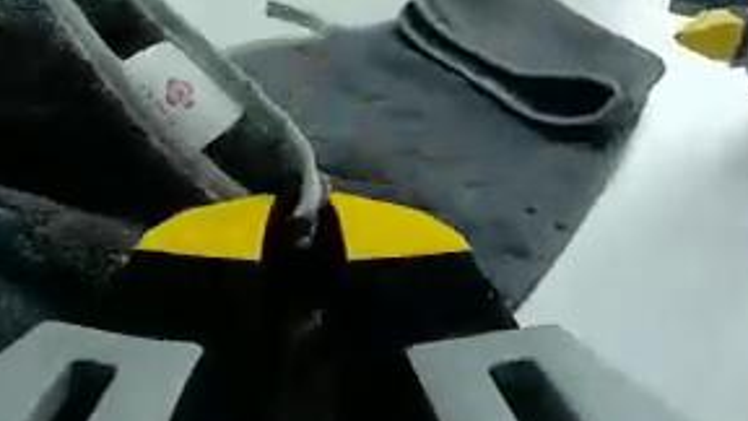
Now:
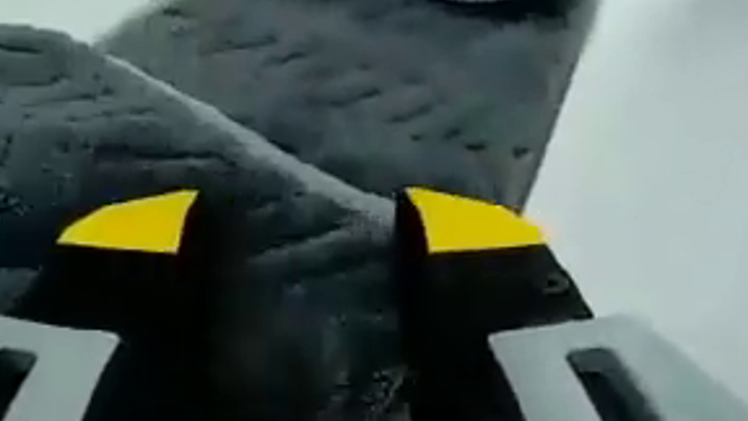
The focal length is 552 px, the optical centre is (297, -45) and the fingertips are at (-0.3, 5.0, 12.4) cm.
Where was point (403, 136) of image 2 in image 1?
[467, 199]
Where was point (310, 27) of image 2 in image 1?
[406, 99]
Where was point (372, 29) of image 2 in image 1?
[455, 116]
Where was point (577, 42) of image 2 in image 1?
[609, 173]
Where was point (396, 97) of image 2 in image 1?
[464, 171]
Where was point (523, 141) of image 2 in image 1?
[562, 221]
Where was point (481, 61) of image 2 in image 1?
[535, 163]
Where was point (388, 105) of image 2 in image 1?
[457, 174]
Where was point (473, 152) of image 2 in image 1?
[524, 214]
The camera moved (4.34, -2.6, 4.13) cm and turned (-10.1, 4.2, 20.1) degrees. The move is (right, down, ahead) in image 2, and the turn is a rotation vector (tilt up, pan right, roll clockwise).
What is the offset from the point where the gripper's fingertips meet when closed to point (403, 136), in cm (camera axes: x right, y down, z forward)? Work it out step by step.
Same point in image 1: (467, 199)
Lens distortion: too large to triangulate
Depth by eye ~ 16.1 cm
Right of the camera ~ 3.3 cm
Down from the camera ~ 5.5 cm
Offset = (right, down, depth) - fingertips = (3.3, 5.5, 16.1) - (-0.3, 5.0, 12.4) = (3.6, 0.5, 3.7) cm
Would closing now pinch that exact spot? no
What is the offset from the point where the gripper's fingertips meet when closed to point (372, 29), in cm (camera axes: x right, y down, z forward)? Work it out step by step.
Same point in image 1: (455, 116)
Lens distortion: too large to triangulate
Depth by eye ~ 21.4 cm
Right of the camera = (x - centre x) * depth / focal length = (372 - 297) * 21.4 / 552 = 2.9 cm
Down from the camera = (y - centre y) * depth / focal length = (29 - (-45)) * 21.4 / 552 = 2.9 cm
Offset = (right, down, depth) - fingertips = (2.9, 2.9, 21.4) - (-0.3, 5.0, 12.4) = (3.2, -2.1, 9.0) cm
Would closing now pinch that exact spot? no
